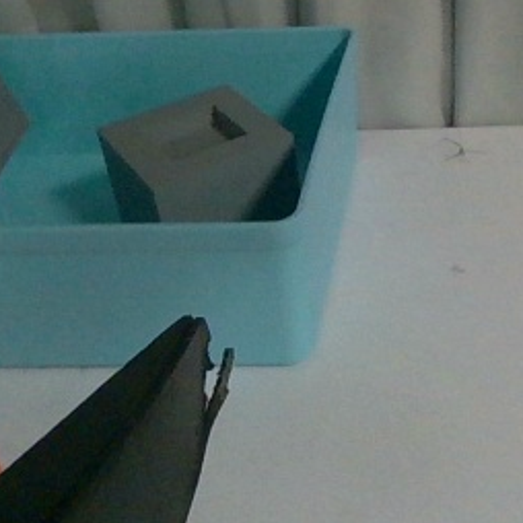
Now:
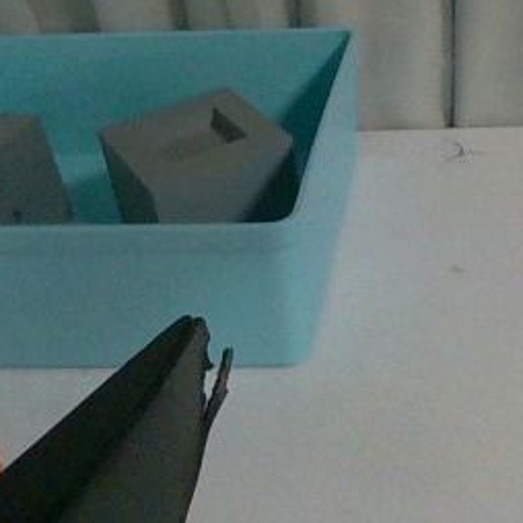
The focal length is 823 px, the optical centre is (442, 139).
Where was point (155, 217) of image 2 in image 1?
[156, 215]
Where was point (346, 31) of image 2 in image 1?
[346, 30]
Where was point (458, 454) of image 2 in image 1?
[459, 453]
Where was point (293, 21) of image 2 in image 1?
[293, 20]
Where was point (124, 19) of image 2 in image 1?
[123, 18]
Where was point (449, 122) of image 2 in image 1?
[449, 121]
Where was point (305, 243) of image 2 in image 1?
[307, 243]
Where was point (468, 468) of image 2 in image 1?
[470, 468]
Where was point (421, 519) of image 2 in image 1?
[422, 520]
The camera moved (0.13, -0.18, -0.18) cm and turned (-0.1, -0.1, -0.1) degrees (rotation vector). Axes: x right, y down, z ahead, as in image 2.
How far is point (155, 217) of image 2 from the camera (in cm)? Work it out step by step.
Same point in image 1: (156, 215)
Lens distortion: small
Corrected for the turn = (156, 215) rotated by (0.1, 0.1, 0.1) degrees = (158, 213)
Shift in y = 213 - 217 = -4 px, too small to triangulate
Depth ≈ 47.2 cm
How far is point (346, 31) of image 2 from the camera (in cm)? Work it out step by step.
Same point in image 1: (346, 30)
Lens distortion: small
Corrected for the turn = (346, 30) rotated by (0.1, 0.1, 0.1) degrees = (348, 28)
Shift in y = 28 - 31 = -3 px, too small to triangulate
Depth ≈ 58.9 cm
